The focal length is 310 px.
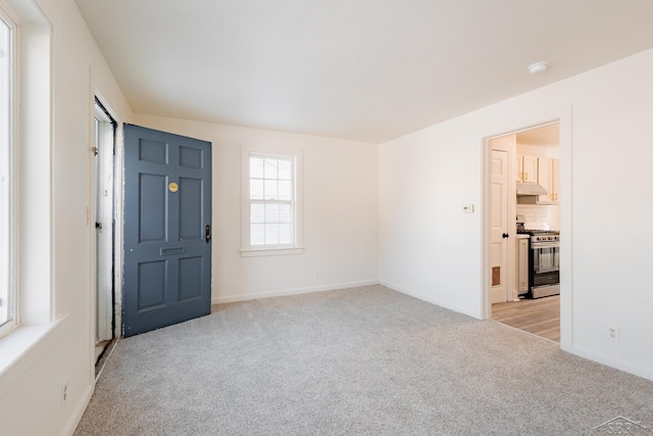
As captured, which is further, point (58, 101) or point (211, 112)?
point (211, 112)

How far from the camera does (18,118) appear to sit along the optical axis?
143 centimetres

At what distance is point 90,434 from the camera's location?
1.70 m

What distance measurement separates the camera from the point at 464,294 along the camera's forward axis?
3.80 metres

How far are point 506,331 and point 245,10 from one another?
3678 mm

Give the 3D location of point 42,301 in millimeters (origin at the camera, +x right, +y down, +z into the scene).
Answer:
(-1377, 406, 1492)

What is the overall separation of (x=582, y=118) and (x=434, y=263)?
2.31 metres

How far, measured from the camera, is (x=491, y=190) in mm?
4109

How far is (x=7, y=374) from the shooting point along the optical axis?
110 centimetres

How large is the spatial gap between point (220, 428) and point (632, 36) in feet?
12.0

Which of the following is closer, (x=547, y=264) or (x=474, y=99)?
(x=474, y=99)

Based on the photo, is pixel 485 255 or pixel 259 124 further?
pixel 259 124

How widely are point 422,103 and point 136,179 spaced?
3.16 meters

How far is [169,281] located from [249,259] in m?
1.21

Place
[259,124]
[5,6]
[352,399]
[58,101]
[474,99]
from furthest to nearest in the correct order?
[259,124]
[474,99]
[352,399]
[58,101]
[5,6]

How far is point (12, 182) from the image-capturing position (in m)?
1.40

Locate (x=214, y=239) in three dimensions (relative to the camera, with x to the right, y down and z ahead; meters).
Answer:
(-1.53, 0.29, 4.21)

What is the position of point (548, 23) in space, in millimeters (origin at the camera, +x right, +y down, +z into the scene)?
(1433, -1252, 1988)

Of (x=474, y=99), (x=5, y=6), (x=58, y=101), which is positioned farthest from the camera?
(x=474, y=99)

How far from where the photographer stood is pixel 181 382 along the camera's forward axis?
224cm

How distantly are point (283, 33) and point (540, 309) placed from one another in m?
4.41

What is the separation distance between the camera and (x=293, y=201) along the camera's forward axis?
4758 mm

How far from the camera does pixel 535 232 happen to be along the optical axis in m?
4.80
